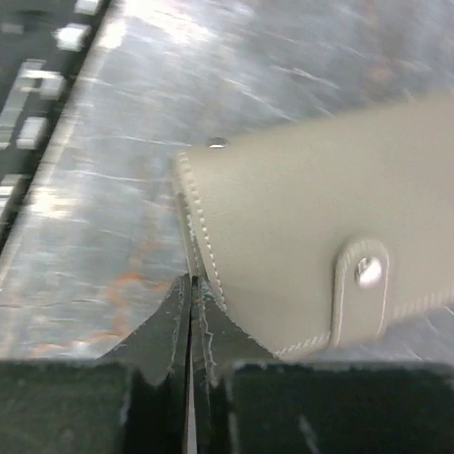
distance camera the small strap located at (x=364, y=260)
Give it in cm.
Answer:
Maybe 14.0 centimeters.
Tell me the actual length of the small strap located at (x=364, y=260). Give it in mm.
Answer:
I'd put the small strap located at (x=364, y=260) at 36 millimeters.
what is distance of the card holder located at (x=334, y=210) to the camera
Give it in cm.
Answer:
I'd estimate 14.0 centimeters.
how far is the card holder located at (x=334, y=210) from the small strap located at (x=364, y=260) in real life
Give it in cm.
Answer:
About 1.9 centimeters.
